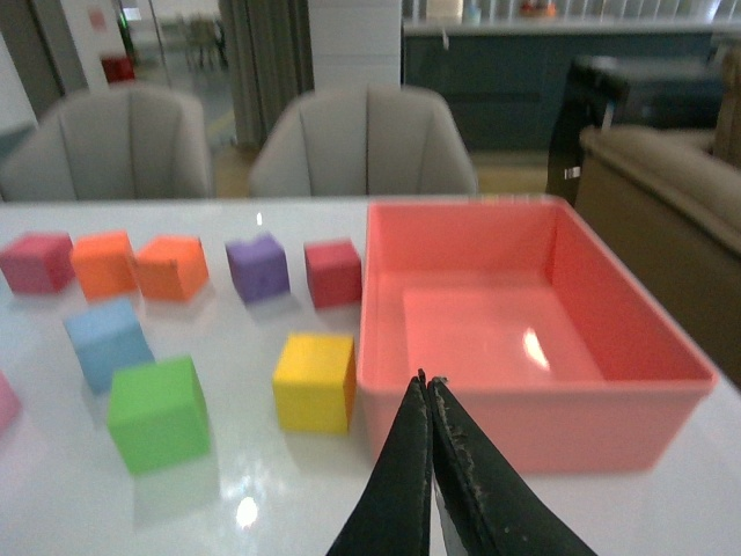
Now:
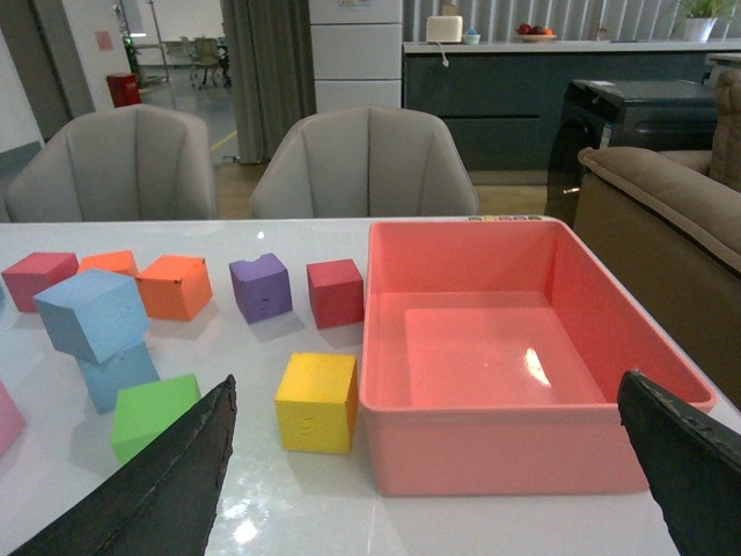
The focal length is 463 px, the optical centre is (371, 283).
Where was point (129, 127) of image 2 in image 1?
[123, 109]
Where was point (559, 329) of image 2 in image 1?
[559, 310]
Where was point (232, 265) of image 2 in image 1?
[228, 245]
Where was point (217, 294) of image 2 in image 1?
[213, 275]
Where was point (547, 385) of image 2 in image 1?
[545, 366]
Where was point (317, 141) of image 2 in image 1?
[315, 122]
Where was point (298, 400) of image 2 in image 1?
[295, 381]
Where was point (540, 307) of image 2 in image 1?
[540, 288]
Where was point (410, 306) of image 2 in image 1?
[408, 286]
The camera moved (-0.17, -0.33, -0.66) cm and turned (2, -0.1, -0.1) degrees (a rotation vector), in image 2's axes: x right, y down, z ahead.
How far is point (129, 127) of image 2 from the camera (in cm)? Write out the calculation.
In image 1: (123, 109)
Lens distortion: small
Corrected for the turn = (123, 109) rotated by (-2, 0.1, 0.1) degrees = (127, 127)
Shift in x = 127 - 129 = -2 px, too small to triangulate
Depth by eye ≈ 104.4 cm
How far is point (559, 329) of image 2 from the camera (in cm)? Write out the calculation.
In image 1: (559, 310)
Lens distortion: small
Corrected for the turn = (559, 310) rotated by (-2, 0.1, 0.1) degrees = (560, 327)
Shift in y = 327 - 329 = -2 px, too small to triangulate
Depth by eye ≈ 55.6 cm
